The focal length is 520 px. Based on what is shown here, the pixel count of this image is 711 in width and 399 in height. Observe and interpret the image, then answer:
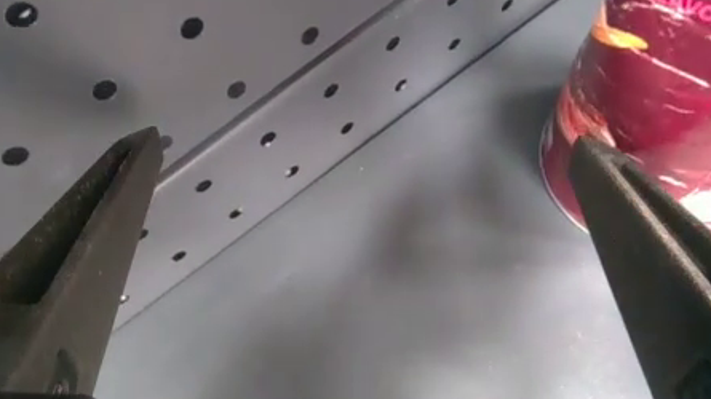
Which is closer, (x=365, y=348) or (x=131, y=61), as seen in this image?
(x=131, y=61)

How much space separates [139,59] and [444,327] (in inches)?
4.82

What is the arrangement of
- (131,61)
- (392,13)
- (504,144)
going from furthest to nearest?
(504,144) → (392,13) → (131,61)

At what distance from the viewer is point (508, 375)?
167mm

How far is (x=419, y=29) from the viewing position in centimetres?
16.6

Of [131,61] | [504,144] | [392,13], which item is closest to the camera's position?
[131,61]

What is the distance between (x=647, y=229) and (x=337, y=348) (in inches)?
4.15

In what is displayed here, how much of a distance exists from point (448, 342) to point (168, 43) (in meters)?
0.12

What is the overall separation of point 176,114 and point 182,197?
33mm

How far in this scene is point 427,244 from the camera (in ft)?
0.61

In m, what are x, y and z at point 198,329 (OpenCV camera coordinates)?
(-0.055, 0.045, 0.181)

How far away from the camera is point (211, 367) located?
17.6 centimetres

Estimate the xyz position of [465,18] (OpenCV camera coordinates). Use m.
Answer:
(0.037, -0.061, 0.177)

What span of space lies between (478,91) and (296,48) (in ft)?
0.29

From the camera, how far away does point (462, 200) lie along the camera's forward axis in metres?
0.19

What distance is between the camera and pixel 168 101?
0.12 metres

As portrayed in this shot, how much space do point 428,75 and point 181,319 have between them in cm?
12.4

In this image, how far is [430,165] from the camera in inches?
7.65

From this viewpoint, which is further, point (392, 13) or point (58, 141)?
point (392, 13)

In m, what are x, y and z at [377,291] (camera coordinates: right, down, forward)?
(0.007, 0.031, 0.181)

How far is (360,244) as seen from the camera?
0.614 ft

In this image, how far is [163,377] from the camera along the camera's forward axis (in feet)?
0.58
